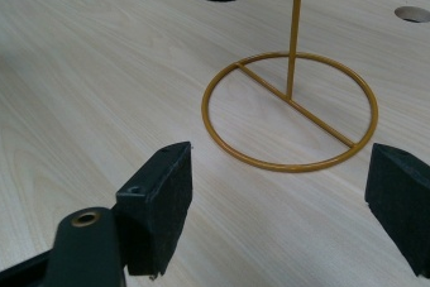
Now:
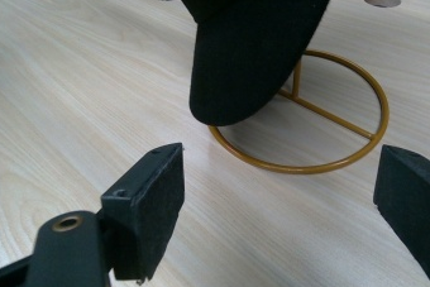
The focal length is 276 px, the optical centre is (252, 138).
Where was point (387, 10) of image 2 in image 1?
[419, 26]
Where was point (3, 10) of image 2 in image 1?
[39, 12]
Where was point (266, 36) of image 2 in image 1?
moved
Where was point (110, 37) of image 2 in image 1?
[139, 42]
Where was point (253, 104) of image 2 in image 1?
moved
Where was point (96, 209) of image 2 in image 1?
hidden
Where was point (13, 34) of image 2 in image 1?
[48, 36]
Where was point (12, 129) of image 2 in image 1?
[45, 133]
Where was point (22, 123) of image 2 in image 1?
[55, 127]
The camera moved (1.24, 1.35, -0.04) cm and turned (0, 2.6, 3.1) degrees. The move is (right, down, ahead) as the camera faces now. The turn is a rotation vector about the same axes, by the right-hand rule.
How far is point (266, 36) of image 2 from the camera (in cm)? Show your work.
Match in image 1: it moved, so can't triangulate
Estimated depth ≈ 11.8 cm
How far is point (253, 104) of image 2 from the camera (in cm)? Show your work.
Match in image 1: it moved, so can't triangulate
Estimated depth ≈ 12.9 cm
